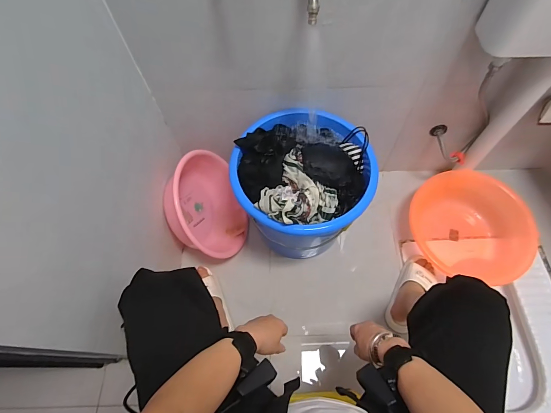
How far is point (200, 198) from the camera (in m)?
0.87
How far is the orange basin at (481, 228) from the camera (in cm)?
94.6
